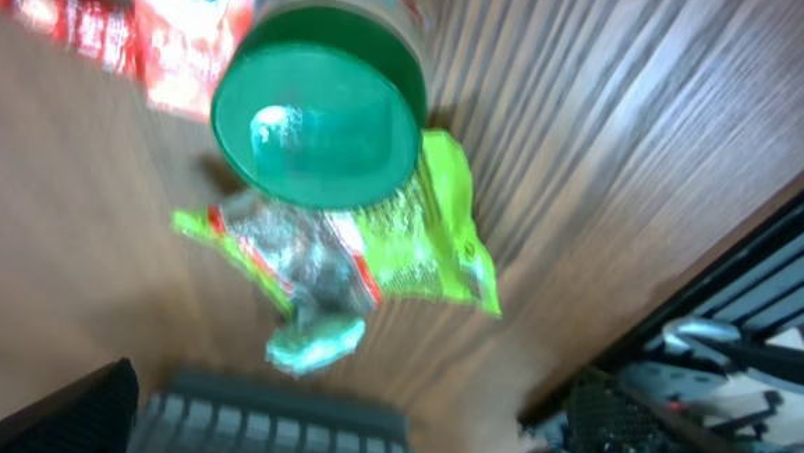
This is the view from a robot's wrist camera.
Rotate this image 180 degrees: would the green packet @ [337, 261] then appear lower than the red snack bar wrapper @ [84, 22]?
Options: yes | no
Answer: no
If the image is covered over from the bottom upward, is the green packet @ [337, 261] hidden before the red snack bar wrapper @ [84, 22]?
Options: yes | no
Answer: yes
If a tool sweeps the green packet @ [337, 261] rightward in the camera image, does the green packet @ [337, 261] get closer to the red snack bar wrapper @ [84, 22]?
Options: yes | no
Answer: no
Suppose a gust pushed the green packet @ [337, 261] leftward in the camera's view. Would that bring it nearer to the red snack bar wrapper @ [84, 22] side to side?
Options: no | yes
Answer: yes
